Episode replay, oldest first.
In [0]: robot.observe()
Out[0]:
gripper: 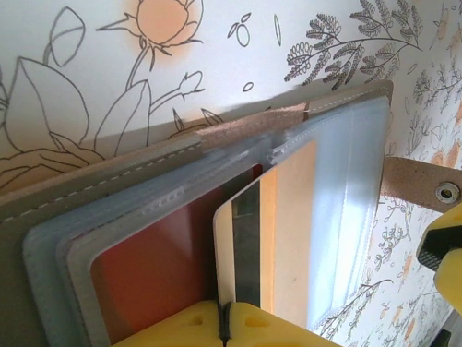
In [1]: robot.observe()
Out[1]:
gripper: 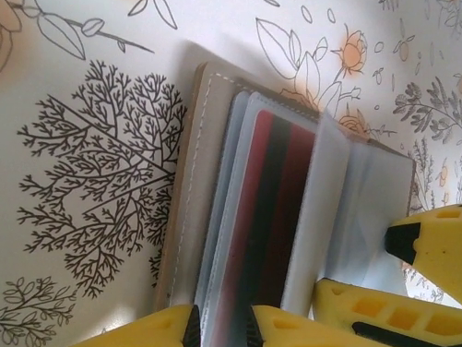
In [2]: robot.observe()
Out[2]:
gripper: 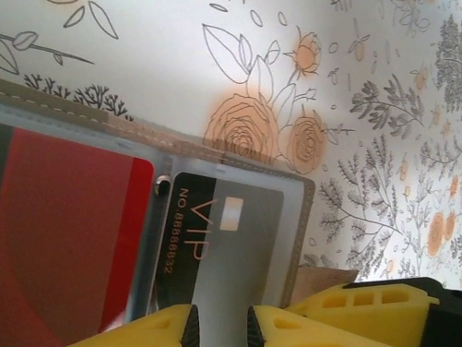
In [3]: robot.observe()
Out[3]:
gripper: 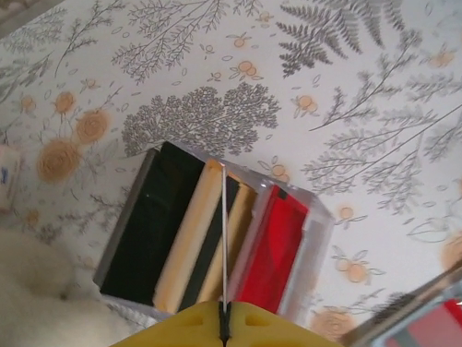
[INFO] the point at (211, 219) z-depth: 8 inches
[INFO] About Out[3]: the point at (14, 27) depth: 14 inches
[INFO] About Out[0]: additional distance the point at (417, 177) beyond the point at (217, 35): 3 inches
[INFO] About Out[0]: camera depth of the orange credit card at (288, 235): 4 inches
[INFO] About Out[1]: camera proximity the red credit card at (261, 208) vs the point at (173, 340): the point at (173, 340)
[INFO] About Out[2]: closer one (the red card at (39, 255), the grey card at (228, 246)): the red card
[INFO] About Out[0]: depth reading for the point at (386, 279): 9 inches
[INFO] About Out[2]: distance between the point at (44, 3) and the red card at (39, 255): 2 inches
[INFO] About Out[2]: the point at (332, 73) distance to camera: 7 inches
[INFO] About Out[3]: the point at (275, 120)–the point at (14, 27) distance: 11 inches
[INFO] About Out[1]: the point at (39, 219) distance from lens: 3 inches
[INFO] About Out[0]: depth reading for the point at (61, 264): 2 inches
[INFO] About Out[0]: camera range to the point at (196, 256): 3 inches
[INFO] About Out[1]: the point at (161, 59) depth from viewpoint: 4 inches
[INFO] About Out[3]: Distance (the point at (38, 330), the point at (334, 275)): 8 inches
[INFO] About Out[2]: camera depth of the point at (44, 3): 3 inches
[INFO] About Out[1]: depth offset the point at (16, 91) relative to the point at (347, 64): -3 inches
